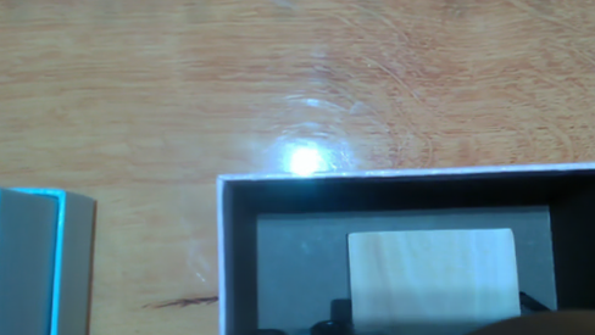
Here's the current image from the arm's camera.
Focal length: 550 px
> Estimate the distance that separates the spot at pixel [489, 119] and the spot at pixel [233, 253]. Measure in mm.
Around 150 millimeters.
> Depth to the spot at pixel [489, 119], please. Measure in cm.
It's 27.7 centimeters away.
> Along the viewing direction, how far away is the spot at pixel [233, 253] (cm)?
It's roughly 21.1 centimeters from the lens.
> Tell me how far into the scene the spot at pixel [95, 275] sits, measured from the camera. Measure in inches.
Roughly 10.8 inches from the viewpoint.
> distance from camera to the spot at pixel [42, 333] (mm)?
230 millimeters from the camera.
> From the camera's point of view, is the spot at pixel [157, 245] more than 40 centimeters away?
no
